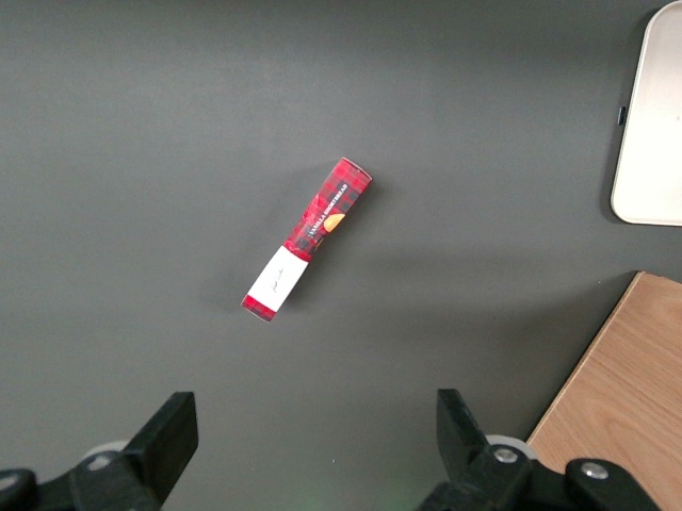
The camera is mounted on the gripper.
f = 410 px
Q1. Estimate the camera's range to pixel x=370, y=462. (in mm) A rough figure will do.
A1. I'd estimate 651 millimetres.

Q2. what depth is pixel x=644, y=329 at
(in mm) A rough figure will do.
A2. Pixel x=644, y=329 sits about 525 millimetres away.

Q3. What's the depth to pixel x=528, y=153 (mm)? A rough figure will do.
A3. Pixel x=528, y=153 sits about 531 millimetres away.

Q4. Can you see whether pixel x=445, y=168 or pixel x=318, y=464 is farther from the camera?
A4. I'd go with pixel x=318, y=464.

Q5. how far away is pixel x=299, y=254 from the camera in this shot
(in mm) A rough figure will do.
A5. Close to 482 millimetres.

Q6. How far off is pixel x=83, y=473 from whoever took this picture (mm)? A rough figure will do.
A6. Maybe 94 millimetres.

